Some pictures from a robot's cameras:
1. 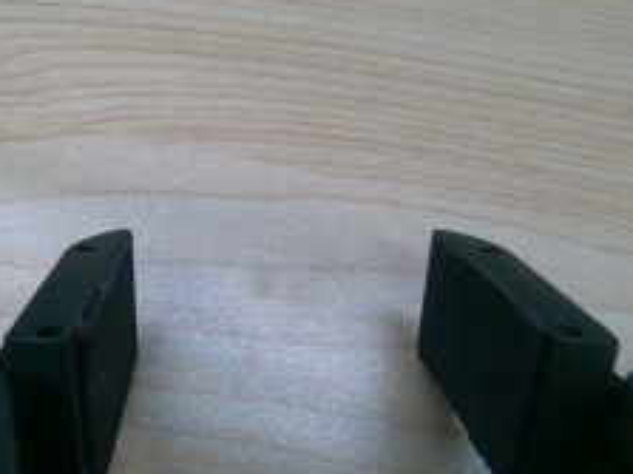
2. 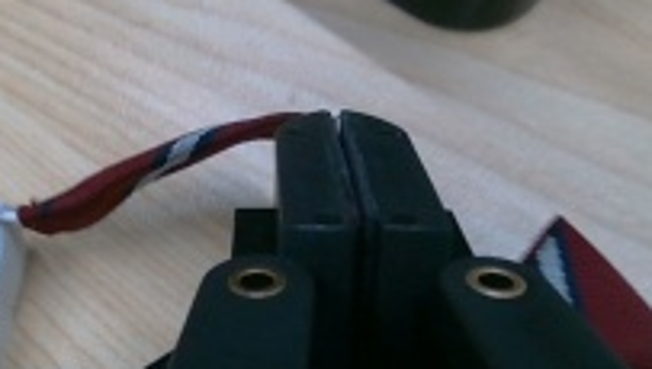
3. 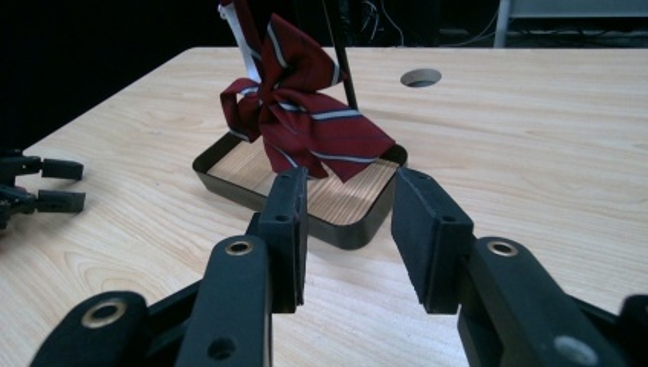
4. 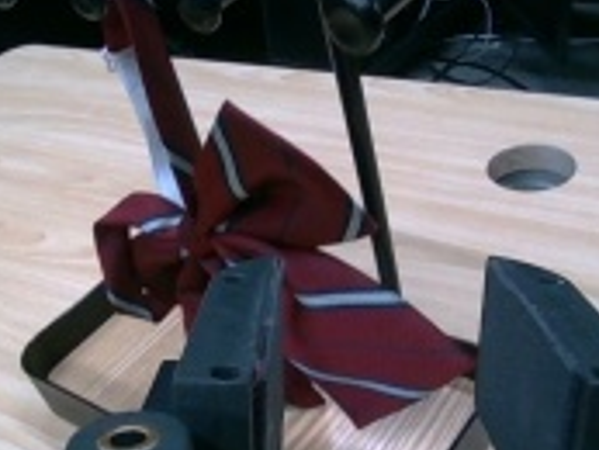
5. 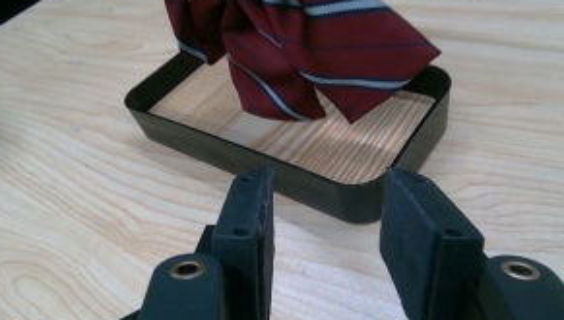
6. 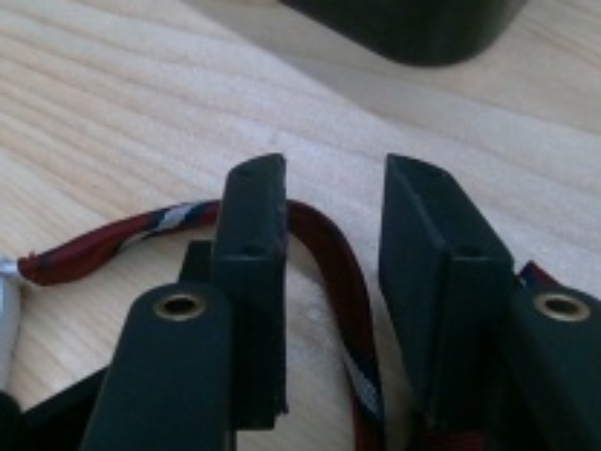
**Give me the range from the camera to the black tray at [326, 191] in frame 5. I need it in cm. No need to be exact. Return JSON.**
{"estimate_cm": 20}

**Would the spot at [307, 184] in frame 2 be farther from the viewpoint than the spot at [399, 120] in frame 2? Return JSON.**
{"estimate": false}

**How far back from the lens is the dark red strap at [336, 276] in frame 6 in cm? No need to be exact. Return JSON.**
{"estimate_cm": 11}

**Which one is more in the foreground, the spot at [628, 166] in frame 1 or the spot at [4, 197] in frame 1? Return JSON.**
{"estimate": "spot at [4, 197] in frame 1"}

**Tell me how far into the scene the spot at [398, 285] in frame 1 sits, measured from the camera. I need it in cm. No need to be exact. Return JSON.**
{"estimate_cm": 12}

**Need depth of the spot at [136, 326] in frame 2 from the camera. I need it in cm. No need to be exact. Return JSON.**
{"estimate_cm": 12}

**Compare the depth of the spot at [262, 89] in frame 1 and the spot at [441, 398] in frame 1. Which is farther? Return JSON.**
{"estimate": "spot at [262, 89] in frame 1"}

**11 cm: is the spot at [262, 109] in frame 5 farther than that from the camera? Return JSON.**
{"estimate": true}

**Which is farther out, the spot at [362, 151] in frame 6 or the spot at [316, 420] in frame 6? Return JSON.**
{"estimate": "spot at [362, 151] in frame 6"}

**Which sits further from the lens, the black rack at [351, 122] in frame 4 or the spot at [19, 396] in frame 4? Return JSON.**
{"estimate": "spot at [19, 396] in frame 4"}

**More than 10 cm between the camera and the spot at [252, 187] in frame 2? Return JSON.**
{"estimate": true}

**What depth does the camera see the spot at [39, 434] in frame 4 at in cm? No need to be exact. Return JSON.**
{"estimate_cm": 34}

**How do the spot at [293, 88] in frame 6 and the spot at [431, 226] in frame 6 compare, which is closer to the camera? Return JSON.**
{"estimate": "spot at [431, 226] in frame 6"}

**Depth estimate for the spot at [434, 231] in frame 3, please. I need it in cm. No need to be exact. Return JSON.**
{"estimate_cm": 8}

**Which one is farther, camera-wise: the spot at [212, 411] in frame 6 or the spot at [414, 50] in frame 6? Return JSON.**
{"estimate": "spot at [414, 50] in frame 6"}

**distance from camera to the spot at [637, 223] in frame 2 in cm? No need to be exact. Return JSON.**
{"estimate_cm": 13}

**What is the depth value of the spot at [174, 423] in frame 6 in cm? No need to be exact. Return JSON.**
{"estimate_cm": 5}

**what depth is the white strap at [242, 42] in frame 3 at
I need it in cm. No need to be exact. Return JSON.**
{"estimate_cm": 24}

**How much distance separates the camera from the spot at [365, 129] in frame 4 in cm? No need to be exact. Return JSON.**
{"estimate_cm": 25}

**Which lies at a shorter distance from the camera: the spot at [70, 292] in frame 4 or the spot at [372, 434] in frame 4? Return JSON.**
{"estimate": "spot at [372, 434] in frame 4"}

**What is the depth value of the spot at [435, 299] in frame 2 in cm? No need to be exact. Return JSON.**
{"estimate_cm": 8}

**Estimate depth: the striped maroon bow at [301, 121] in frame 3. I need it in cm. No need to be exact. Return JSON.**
{"estimate_cm": 25}

